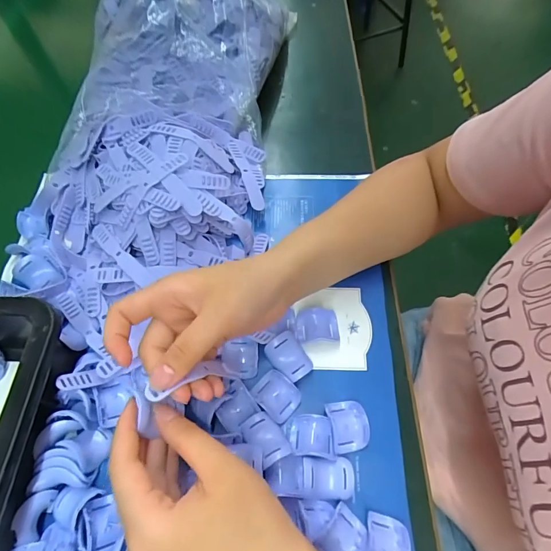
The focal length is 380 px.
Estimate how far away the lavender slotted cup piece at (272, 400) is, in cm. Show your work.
Edge pixels: (260, 379), (293, 412)
True size ≈ 3.9 cm
Apparent size = √((293 - 260)² + (412 - 379)²) = 47 px
Depth = focal length · true size / apparent size = 380 · 3.9 / 47 = 31.5 cm
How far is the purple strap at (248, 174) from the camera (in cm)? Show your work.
Edge pixels: (232, 138), (261, 210)
True size ≈ 8.3 cm
Apparent size = √((261 - 232)² + (210 - 138)²) = 78 px
Depth = focal length · true size / apparent size = 380 · 8.3 / 78 = 40.4 cm
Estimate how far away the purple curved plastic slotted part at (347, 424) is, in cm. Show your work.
Edge pixels: (343, 401), (355, 451)
True size ≈ 4.1 cm
Apparent size = √((355 - 343)² + (451 - 401)²) = 51 px
Depth = focal length · true size / apparent size = 380 · 4.1 / 51 = 30.5 cm
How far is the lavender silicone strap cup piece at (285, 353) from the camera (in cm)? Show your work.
Edge pixels: (273, 338), (302, 377)
True size ≈ 4.2 cm
Apparent size = √((302 - 273)² + (377 - 338)²) = 49 px
Depth = focal length · true size / apparent size = 380 · 4.2 / 49 = 32.6 cm
